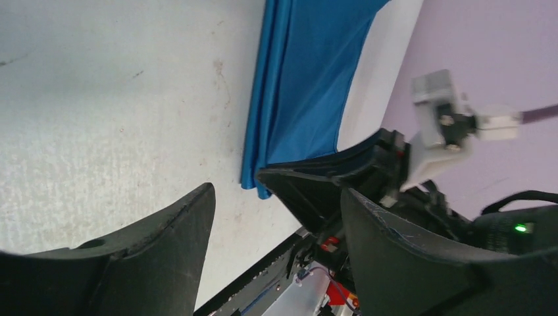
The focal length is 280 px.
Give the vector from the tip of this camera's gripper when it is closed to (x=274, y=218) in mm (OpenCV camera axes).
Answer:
(-7, 66, 255)

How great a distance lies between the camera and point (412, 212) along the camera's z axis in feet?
0.681

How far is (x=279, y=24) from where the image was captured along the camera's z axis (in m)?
0.238

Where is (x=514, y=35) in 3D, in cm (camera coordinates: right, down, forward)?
(49.4, -26.1, 59.2)

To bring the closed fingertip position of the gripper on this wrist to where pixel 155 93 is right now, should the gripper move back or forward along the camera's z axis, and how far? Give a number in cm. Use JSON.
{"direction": "forward", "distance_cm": 2.8}

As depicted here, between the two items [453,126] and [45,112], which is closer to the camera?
[45,112]

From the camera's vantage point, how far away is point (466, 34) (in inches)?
24.99

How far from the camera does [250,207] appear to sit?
33.4 cm

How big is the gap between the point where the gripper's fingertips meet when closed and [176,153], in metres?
0.099

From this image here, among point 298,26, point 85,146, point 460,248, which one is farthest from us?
point 298,26

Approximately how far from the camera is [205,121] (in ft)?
0.727

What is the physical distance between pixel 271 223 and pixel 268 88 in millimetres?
213

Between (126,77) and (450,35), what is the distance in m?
0.730

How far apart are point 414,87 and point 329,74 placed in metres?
0.203

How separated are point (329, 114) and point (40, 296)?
15.94 inches

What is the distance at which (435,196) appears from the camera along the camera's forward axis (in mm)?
220

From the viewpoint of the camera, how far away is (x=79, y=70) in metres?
0.139

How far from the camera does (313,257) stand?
1.899 ft

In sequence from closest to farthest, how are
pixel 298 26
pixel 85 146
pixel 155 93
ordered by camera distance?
pixel 85 146
pixel 155 93
pixel 298 26

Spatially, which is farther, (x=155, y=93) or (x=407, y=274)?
(x=155, y=93)

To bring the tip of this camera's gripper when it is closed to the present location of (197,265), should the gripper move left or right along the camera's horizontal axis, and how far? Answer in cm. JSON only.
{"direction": "left", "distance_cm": 3.3}

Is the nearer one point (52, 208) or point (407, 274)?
point (407, 274)

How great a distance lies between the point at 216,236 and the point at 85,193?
15.4 cm

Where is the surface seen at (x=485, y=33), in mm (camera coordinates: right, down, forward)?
(451, -278, 617)

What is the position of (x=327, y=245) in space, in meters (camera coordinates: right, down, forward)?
(0.040, 0.074, 0.242)

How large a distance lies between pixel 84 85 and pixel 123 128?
32 millimetres

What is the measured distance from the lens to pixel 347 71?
0.418m
